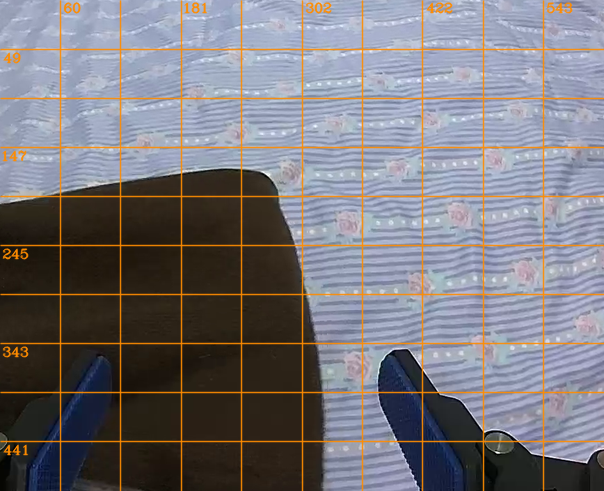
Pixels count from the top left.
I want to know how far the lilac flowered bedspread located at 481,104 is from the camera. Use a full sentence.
The picture puts the lilac flowered bedspread located at 481,104 at a depth of 0.355 m.
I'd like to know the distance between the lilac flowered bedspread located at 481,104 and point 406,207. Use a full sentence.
Between the lilac flowered bedspread located at 481,104 and point 406,207, the distance is 0.139 m.
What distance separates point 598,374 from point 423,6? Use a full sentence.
In the real scene, point 598,374 and point 423,6 are separated by 0.415 m, point to point.
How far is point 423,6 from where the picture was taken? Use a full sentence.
The camera sees point 423,6 at a depth of 0.430 m.
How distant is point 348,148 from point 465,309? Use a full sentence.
Taking depth into account, point 465,309 and point 348,148 are 0.157 m apart.
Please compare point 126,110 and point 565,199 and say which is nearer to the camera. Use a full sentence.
Depth-wise, of point 126,110 and point 565,199, the nearer is point 565,199.
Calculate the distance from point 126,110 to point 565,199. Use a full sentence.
From point 126,110 to point 565,199 it is 0.414 m.
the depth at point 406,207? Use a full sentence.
The camera sees point 406,207 at a depth of 0.312 m.
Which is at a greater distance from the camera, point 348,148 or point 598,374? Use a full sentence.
Checking point 348,148 against point 598,374, the farther from the camera turns out to be point 348,148.
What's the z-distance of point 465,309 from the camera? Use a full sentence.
The picture puts point 465,309 at a depth of 0.271 m.
